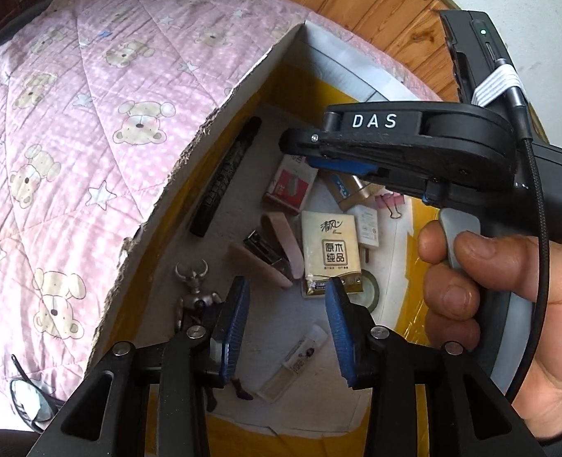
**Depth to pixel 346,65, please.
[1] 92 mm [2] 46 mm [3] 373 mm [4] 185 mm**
4

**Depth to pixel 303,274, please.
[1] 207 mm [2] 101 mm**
1

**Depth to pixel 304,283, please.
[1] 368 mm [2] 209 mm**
2

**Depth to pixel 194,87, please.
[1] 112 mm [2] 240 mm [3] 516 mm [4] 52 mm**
2

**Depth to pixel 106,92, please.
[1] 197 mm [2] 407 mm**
1

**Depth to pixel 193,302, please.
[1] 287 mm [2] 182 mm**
2

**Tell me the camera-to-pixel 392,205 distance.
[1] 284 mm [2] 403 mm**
1

